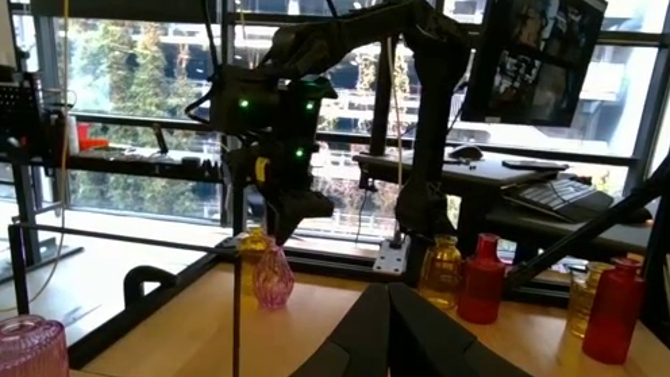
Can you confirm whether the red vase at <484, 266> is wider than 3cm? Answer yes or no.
Yes.
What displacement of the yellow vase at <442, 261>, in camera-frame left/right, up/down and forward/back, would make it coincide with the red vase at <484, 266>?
Right: 5.1cm, then down: 0.4cm, then back: 4.4cm.
